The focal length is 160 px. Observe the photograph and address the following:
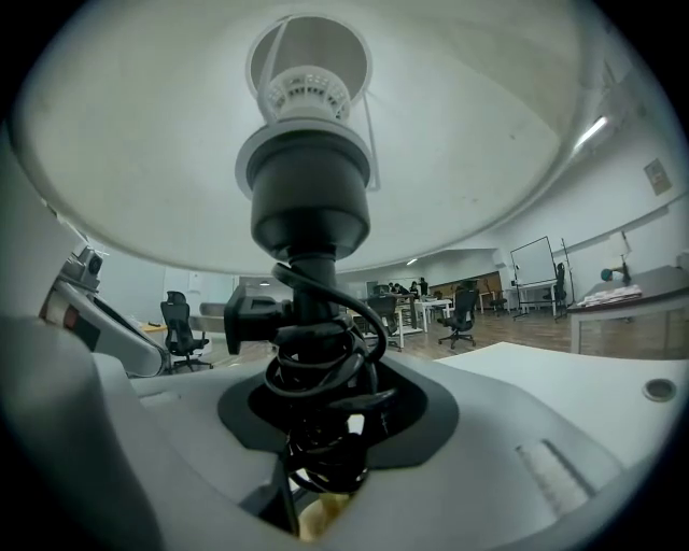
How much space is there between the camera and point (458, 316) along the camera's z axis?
217.6 centimetres

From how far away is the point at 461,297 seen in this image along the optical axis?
2.163 meters

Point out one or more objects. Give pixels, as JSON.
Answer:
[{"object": "cord-wrapped stem", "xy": [319, 429]}]

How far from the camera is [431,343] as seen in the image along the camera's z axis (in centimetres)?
259.9
